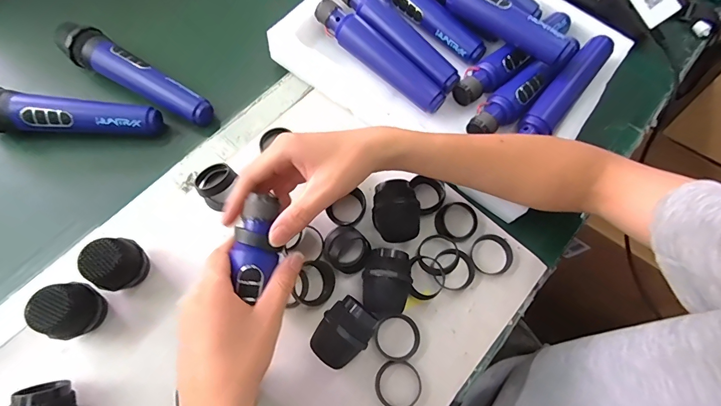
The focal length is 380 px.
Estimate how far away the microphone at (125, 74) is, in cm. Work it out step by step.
Opposite edges: (55, 30), (213, 110)
True size across the line of sight: about 20.8 cm
Size in pixels = sqrt((213 - 55)^2 + (110 - 30)^2) = 177 px
Depth = focal length * true size / size in pixels = 380 * 20.8 / 177 = 44.7 cm
